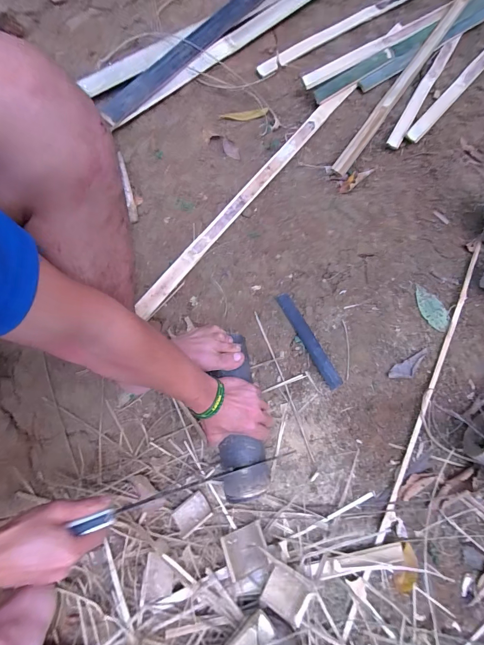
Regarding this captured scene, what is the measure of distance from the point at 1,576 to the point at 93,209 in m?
0.401

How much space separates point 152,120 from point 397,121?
58.1 centimetres

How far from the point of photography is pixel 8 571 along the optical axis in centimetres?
37.1

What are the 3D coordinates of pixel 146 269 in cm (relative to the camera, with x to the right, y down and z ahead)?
(-19.7, -11.3, 68.3)

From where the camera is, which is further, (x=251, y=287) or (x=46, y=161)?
(x=251, y=287)

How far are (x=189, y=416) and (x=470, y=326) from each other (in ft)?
1.907

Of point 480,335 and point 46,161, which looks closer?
point 46,161

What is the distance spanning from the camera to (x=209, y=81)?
0.747m

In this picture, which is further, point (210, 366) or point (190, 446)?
point (190, 446)

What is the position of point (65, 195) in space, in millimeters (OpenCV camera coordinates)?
(-139, -101, 260)

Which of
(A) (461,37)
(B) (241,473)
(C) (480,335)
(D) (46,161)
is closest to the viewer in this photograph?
(D) (46,161)

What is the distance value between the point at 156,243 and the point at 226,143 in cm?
29.1

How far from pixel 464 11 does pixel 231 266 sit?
2.946 feet

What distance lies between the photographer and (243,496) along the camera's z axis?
50.1cm

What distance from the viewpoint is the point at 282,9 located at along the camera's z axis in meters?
0.788

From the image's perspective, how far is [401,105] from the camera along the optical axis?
70.5 centimetres

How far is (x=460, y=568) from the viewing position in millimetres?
511

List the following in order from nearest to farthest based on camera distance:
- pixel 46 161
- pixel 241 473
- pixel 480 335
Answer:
1. pixel 46 161
2. pixel 241 473
3. pixel 480 335

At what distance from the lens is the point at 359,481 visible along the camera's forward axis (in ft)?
1.825

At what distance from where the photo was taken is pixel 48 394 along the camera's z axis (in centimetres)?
63.6

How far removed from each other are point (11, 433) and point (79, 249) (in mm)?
505

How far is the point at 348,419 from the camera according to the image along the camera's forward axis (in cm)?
58.9

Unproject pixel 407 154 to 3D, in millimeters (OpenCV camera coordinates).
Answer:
(382, -386, 682)
